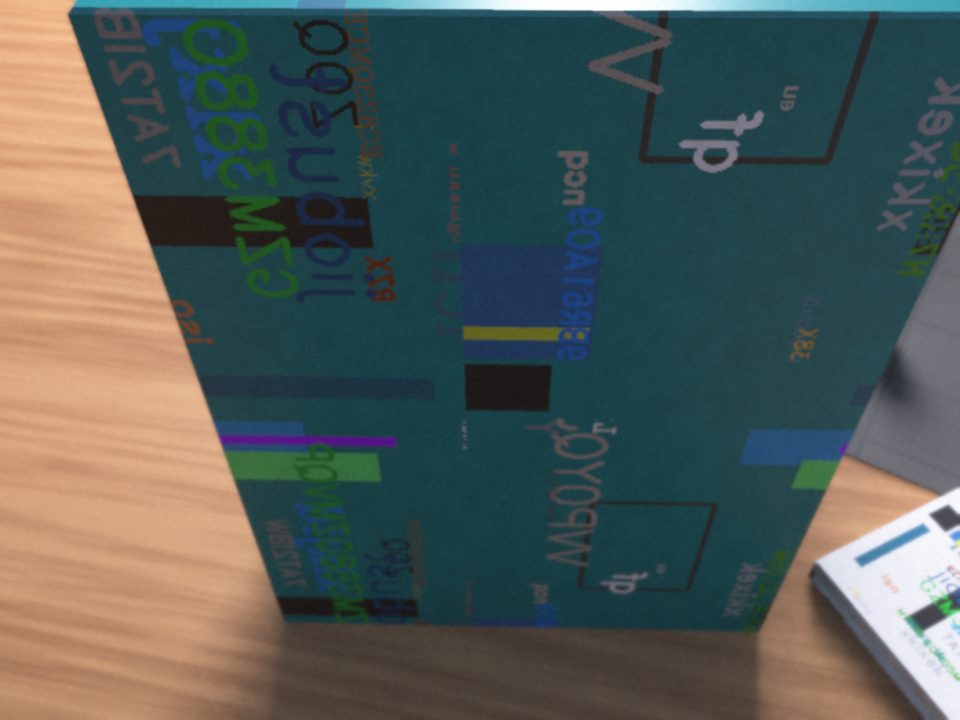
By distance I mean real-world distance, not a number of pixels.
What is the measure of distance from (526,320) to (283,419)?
0.07 meters

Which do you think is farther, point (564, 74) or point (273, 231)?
point (273, 231)

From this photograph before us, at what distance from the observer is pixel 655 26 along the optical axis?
147mm

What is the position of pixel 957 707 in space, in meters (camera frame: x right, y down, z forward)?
(0.140, 0.102, 0.272)

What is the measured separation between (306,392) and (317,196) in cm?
5.8

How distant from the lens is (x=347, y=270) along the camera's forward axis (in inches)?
7.36

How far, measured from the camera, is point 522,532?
0.849ft

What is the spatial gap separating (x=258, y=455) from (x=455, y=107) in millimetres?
114

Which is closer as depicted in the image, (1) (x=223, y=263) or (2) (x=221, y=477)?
(1) (x=223, y=263)

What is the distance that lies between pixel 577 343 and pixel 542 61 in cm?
6.8

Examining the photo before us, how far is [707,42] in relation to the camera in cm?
14.8

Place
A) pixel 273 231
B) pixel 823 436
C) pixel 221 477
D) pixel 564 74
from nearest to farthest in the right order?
pixel 564 74 → pixel 273 231 → pixel 823 436 → pixel 221 477

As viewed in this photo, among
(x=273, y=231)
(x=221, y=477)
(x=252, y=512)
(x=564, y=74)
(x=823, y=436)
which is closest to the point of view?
(x=564, y=74)

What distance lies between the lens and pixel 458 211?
0.17m

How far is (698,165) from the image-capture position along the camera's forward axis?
166 millimetres

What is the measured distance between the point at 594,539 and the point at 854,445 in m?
0.14

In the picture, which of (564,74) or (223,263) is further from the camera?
(223,263)

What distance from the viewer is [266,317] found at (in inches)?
7.78

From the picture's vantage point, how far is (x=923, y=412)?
360 mm

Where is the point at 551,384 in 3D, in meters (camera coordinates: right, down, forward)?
(0.016, 0.006, 0.212)

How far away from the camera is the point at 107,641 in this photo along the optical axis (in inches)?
11.83

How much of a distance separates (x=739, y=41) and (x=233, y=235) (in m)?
0.10

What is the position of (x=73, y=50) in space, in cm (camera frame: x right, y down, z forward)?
(-24.0, -18.3, 54.9)
